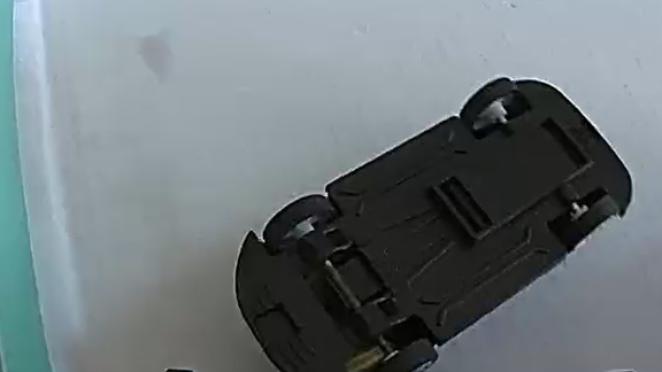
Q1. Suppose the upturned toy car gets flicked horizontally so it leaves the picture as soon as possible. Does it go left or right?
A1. right

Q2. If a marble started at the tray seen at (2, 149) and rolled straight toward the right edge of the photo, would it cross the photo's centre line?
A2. yes

